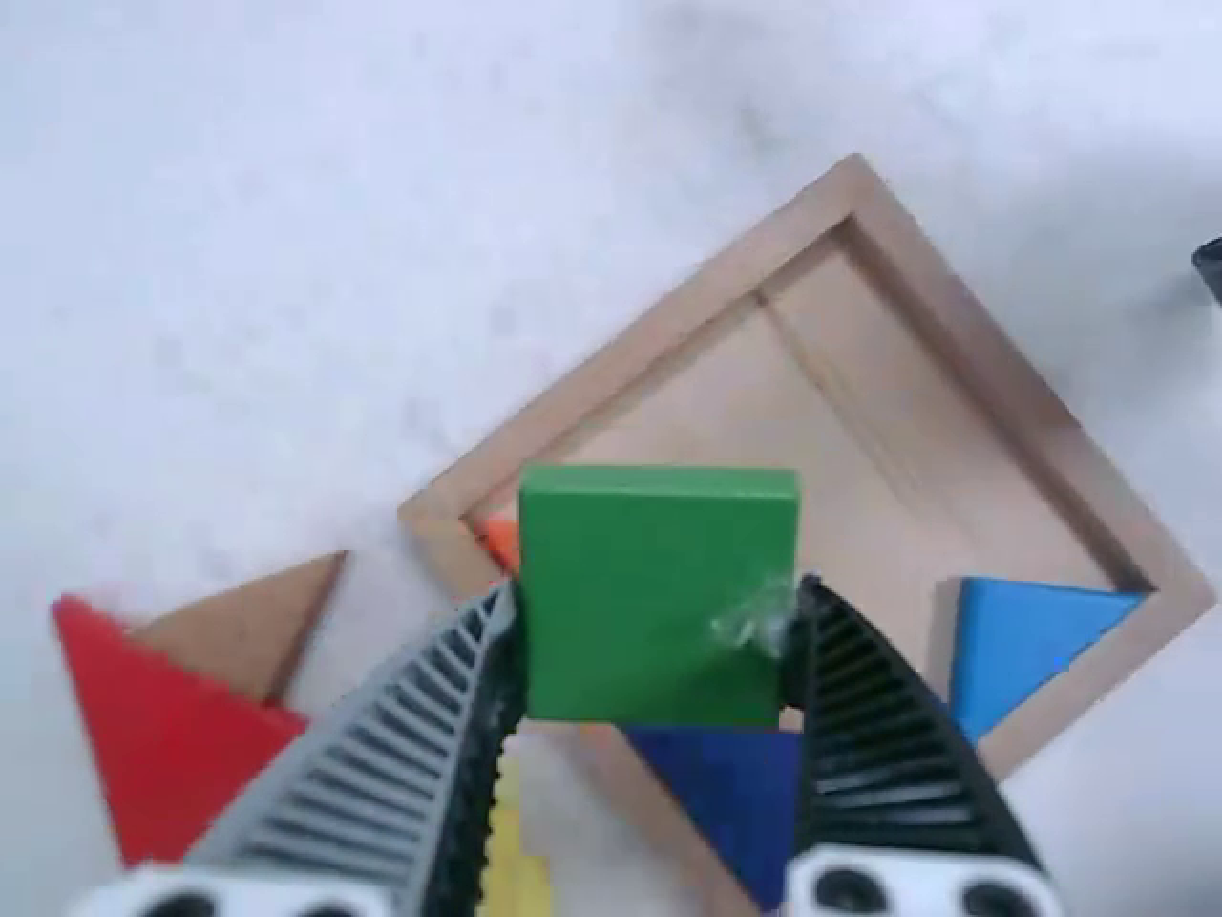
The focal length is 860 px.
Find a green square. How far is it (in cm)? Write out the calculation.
Pixel: (657, 593)
Edges: (522, 594), (795, 598)
Size in pixels = √((795 − 522)² + (598 − 594)²) = 273 px
Physical size ≈ 3.8 cm
Depth = focal length × physical size ÷ size in pixels = 860 × 3.8 ÷ 273 = 12.0 cm
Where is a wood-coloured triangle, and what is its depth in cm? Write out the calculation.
Pixel: (251, 621)
Edges: (235, 586), (277, 701)
Size in pixels = √((277 − 235)² + (701 − 586)²) = 122 px
Physical size ≈ 2.6 cm
Depth = focal length × physical size ÷ size in pixels = 860 × 2.6 ÷ 122 = 18.3 cm
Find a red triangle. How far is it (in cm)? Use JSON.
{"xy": [144, 736], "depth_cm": 18.1}
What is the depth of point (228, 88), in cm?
20.0
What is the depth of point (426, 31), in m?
0.20
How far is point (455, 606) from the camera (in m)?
0.19
